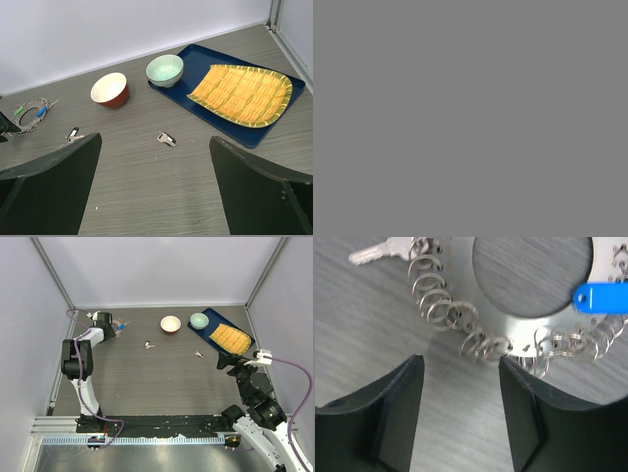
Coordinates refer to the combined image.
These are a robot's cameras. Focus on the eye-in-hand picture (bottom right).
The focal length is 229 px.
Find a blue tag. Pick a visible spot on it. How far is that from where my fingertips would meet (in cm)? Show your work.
Where the fingertips would meet: at (461, 361), depth ≈ 14.9 cm
Blue tag: at (610, 298), depth ≈ 16.3 cm
Forward = object depth − fingertip depth = 16.3 − 14.9 = 1.4 cm
Right of the fingertips ≈ 10.7 cm
Down from the fingertips ≈ -4.3 cm
Distance = √(forward² + right² + down²) = √(1.4² + 10.7² + (-4.3)²) = 11.6 cm
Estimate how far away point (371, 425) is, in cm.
6.5
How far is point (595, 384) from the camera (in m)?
0.184
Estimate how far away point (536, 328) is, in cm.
17.2
